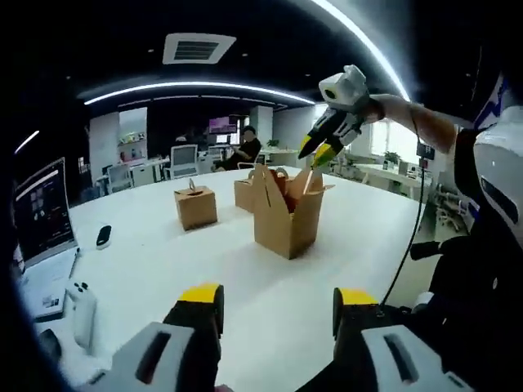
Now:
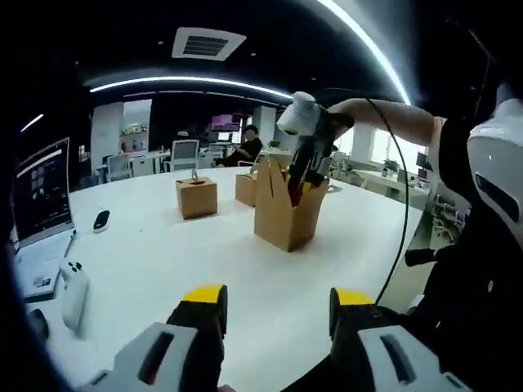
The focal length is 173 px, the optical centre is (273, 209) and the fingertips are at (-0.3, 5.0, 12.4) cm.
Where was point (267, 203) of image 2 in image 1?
[265, 211]
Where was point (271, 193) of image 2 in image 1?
[268, 201]
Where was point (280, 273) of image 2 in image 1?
[282, 281]
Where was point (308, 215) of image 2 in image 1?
[308, 218]
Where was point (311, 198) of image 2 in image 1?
[309, 204]
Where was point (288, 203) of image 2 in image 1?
[285, 210]
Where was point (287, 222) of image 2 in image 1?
[286, 229]
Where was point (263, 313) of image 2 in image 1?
[265, 322]
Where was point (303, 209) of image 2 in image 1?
[302, 215]
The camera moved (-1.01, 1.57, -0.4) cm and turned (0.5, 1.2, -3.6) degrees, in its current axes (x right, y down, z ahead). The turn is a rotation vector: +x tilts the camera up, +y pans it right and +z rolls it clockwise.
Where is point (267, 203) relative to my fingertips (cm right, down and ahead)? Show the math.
Same point in image 1: (265, 211)
Lens distortion: small
With the camera's turn undone = (265, 211) rotated by (-0.5, -1.2, 3.6) degrees = (261, 212)
Disparity in y = 212 − 203 = 9 px, too small to triangulate
Estimated depth ≈ 32.1 cm
Right of the camera = (x − centre x) × depth ÷ focal length = (267 − 273) × 32.1 ÷ 173 = -1.1 cm
Down from the camera = (y − centre y) × depth ÷ focal length = (203 − 209) × 32.1 ÷ 173 = -1.1 cm
From the fingertips = (right, down, depth) − fingertips = (-1.1, -1.1, 32.1) − (-0.3, 5.0, 12.4) = (-0.8, -6.1, 19.7) cm
Between the fingers? no
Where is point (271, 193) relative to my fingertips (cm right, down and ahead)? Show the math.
Same point in image 1: (268, 201)
Lens distortion: small
With the camera's turn undone = (268, 201) rotated by (-0.5, -1.2, 3.6) degrees = (265, 202)
Disparity in y = 202 − 193 = 9 px, too small to triangulate
Estimated depth ≈ 30.8 cm
Right of the camera = (x − centre x) × depth ÷ focal length = (271 − 273) × 30.8 ÷ 173 = -0.4 cm
Down from the camera = (y − centre y) × depth ÷ focal length = (193 − 209) × 30.8 ÷ 173 = -2.8 cm
From the fingertips = (right, down, depth) − fingertips = (-0.4, -2.8, 30.8) − (-0.3, 5.0, 12.4) = (-0.1, -7.8, 18.4) cm
Between the fingers? no
